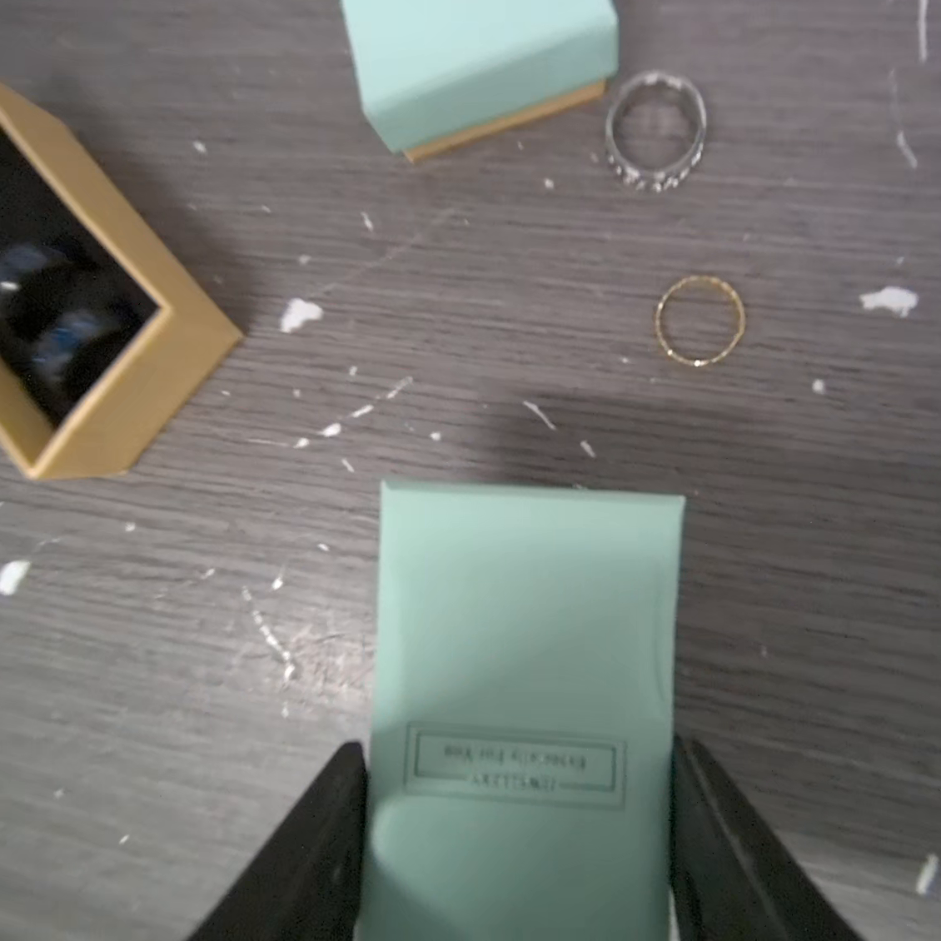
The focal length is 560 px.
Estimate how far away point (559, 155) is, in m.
0.130
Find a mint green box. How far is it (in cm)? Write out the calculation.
Pixel: (483, 27)
Opposite edges: (353, 54), (611, 1)
Apparent size = sqrt((611 - 353)^2 + (54 - 1)^2) = 263 px
Physical size: about 5.0 cm
Distance = focal length * physical size / apparent size = 560 * 5.0 / 263 = 10.6 cm
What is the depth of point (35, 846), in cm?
15.3
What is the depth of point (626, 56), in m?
0.127
